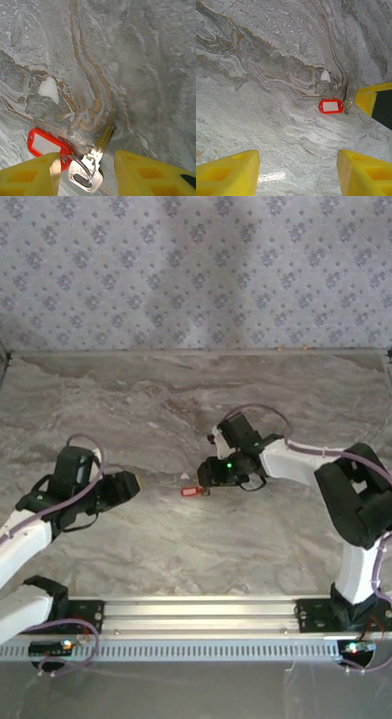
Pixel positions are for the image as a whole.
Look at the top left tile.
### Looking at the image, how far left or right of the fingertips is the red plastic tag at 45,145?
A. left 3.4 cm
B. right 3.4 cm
A

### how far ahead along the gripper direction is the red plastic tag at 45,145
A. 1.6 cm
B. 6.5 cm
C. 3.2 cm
C

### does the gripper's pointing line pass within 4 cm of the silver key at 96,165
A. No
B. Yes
B

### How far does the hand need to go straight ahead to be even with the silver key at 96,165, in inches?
0.4 in

